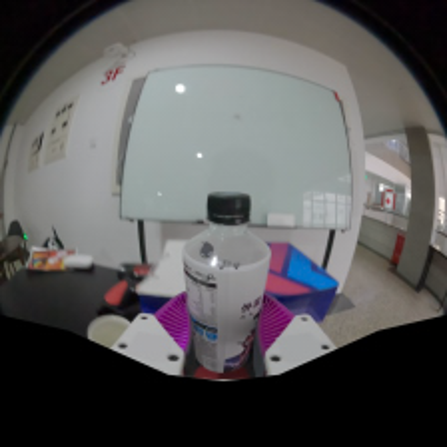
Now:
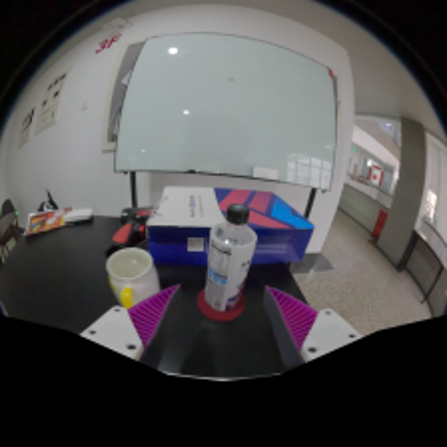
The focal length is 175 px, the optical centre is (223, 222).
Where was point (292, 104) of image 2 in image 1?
[303, 138]
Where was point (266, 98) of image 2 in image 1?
[276, 135]
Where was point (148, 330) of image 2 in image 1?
on the gripper
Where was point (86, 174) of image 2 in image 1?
[96, 216]
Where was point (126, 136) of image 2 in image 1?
[131, 181]
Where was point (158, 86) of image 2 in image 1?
[162, 127]
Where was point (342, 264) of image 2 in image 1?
[363, 300]
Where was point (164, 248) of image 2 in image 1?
hidden
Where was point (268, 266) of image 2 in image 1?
hidden
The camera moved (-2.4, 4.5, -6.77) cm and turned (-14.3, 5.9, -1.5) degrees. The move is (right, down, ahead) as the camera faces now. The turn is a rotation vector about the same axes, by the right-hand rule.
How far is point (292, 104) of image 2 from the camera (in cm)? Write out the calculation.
In image 1: (303, 138)
Lens distortion: too large to triangulate
Depth ≈ 71.5 cm
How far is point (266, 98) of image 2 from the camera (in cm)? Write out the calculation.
In image 1: (276, 135)
Lens distortion: too large to triangulate
Depth ≈ 69.5 cm
